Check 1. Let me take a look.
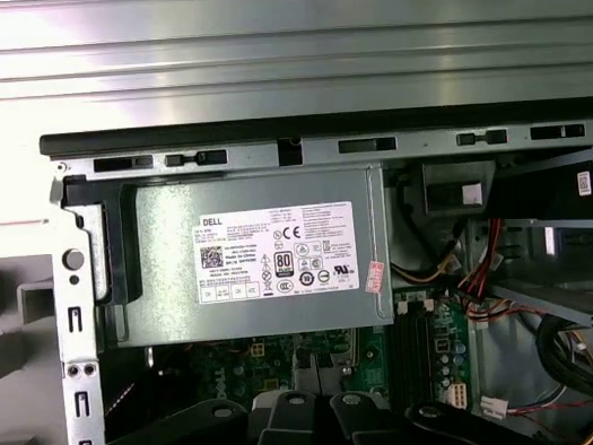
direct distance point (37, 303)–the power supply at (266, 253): 9 in.
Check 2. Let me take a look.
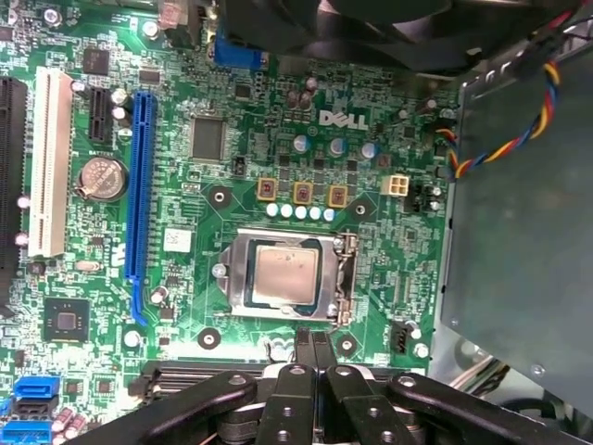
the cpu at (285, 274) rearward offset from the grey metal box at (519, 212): 1 in.
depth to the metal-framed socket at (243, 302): 8 in.
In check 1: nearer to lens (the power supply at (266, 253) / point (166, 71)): The power supply at (266, 253).
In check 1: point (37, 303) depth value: 13 in.
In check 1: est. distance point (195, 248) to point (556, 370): 11 in.
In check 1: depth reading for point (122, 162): 8 in.
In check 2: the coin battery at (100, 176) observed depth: 7 in.
